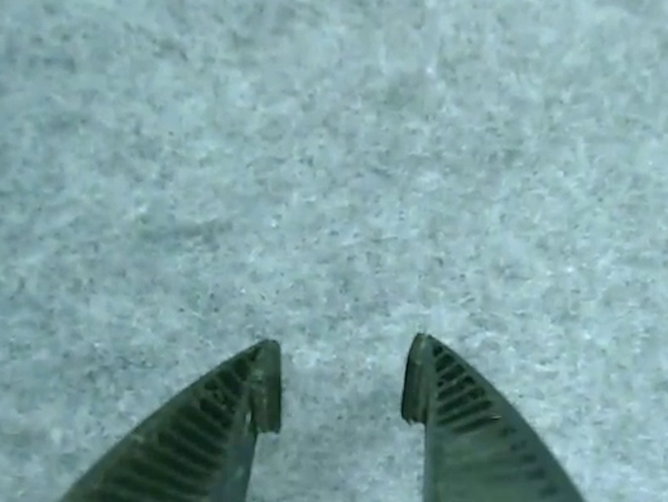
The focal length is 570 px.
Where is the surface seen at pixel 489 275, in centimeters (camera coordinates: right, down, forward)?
(3.8, 0.6, 13.9)

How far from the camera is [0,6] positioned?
0.398ft

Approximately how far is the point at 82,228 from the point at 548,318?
0.11m

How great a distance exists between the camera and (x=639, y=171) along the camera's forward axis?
0.466 feet

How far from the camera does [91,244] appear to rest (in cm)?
12.7

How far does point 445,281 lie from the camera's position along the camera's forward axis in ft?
0.45

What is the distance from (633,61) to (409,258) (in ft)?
0.24

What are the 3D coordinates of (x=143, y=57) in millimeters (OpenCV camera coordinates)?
(-42, -43, 126)

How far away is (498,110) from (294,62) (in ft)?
0.16

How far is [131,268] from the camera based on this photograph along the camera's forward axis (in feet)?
0.42

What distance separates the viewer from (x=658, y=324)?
0.14 m

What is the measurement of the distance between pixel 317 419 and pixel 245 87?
0.08 metres

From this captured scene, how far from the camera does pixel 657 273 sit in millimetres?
144

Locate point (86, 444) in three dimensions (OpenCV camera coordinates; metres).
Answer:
(-0.056, 0.044, 0.129)

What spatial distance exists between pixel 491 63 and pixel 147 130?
0.268 feet

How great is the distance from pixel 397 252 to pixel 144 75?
7.0 cm

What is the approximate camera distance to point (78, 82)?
124 mm

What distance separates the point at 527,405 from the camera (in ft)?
0.47
